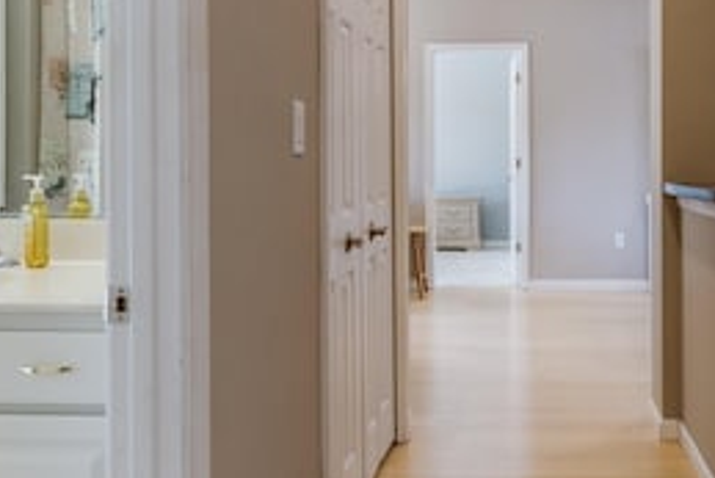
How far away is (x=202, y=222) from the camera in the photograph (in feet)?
4.58

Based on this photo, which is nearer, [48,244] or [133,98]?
[133,98]

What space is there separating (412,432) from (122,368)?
7.79 ft

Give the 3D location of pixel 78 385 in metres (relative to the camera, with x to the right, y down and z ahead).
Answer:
(-0.46, 0.24, 1.59)

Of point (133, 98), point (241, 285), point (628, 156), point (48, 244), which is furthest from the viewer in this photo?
point (628, 156)

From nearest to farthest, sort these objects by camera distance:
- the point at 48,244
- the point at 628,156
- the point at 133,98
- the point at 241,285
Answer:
1. the point at 133,98
2. the point at 241,285
3. the point at 48,244
4. the point at 628,156

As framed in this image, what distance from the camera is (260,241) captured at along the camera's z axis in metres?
1.70

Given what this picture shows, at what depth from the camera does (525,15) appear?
6.96 m

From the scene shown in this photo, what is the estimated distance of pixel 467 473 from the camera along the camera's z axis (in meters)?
3.09

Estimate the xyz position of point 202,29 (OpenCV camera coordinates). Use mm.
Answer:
(-233, -335, 1372)

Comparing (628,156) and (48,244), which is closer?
(48,244)

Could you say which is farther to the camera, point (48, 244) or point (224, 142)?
point (48, 244)

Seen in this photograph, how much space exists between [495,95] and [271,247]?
30.9 feet

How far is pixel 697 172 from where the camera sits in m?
3.21

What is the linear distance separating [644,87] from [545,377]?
3392 millimetres

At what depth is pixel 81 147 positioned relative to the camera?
2282mm

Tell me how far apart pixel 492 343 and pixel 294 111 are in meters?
3.54

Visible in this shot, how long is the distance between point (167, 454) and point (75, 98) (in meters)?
1.22

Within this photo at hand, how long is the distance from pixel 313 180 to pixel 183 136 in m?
0.77

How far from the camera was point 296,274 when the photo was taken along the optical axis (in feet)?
6.42

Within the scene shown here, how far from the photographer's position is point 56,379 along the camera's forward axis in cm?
160

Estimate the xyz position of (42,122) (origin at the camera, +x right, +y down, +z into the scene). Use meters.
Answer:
(-0.77, -0.30, 2.30)

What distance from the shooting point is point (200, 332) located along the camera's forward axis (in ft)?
4.58
